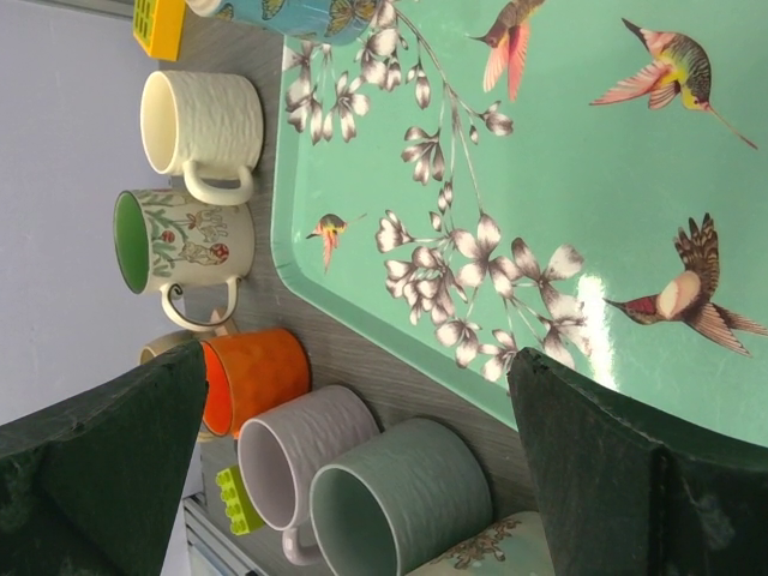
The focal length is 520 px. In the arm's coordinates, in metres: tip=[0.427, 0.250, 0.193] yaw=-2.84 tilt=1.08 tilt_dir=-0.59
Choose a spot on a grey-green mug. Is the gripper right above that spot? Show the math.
Grey-green mug: pixel (400, 495)
Where the gripper would land: (619, 303)
Gap right in the picture ≈ -0.096 m
Gap up in the picture ≈ -0.120 m
Picture right, in the arm's axes = (cos(yaw), sin(yaw)) = (cos(-2.84), sin(-2.84)) = (-0.955, -0.297)
Picture up, in the arm's axes = (-sin(yaw), cos(yaw)) = (0.297, -0.955)
Move = gap right × picture right + gap up × picture up = -0.096 × (-0.955, -0.297) + (-0.120) × (0.297, -0.955) = (0.056, 0.143) m
Target = tip + move = (0.427, 0.250) + (0.056, 0.143) = (0.483, 0.393) m
Distance to move = √(0.056² + 0.143²) = 0.154 m
Lined up (within 0.02 m)? 0.154 ≥ 0.02, so no
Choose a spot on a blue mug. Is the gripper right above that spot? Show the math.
Blue mug: pixel (329, 30)
Where the gripper would land: (619, 303)
Gap right in the picture ≈ -0.189 m
Gap up in the picture ≈ 0.174 m
Picture right, in the arm's axes = (cos(yaw), sin(yaw)) = (cos(-2.84), sin(-2.84)) = (-0.955, -0.297)
Picture up, in the arm's axes = (-sin(yaw), cos(yaw)) = (0.297, -0.955)
Move = gap right × picture right + gap up × picture up = -0.189 × (-0.955, -0.297) + 0.174 × (0.297, -0.955) = (0.232, -0.110) m
Target = tip + move = (0.427, 0.250) + (0.232, -0.110) = (0.659, 0.140) m
Distance to move = √(0.232² + (-0.110)²) = 0.257 m
Lined up (within 0.02 m)? 0.257 ≥ 0.02, so no
